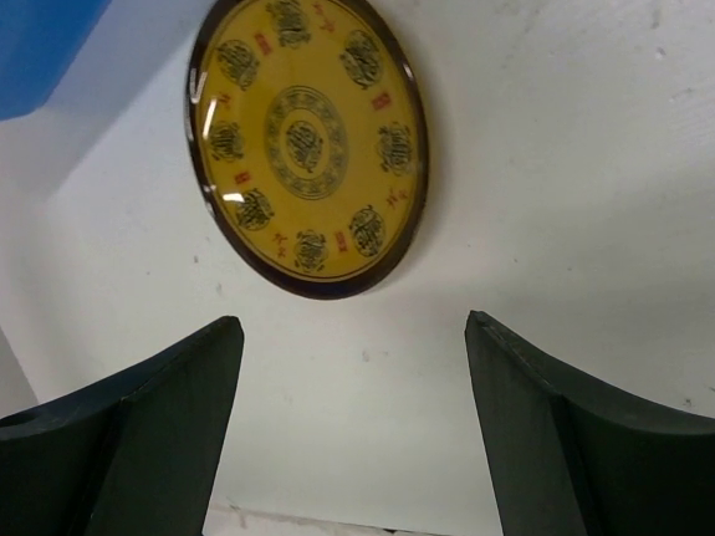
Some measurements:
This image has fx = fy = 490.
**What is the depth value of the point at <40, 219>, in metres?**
0.479 metres

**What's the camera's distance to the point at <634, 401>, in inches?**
3.1 inches

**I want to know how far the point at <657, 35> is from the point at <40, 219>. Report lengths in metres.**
0.521 metres

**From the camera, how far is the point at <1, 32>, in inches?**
10.7 inches

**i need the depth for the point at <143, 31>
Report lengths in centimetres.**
29.1 centimetres

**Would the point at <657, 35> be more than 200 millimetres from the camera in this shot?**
no

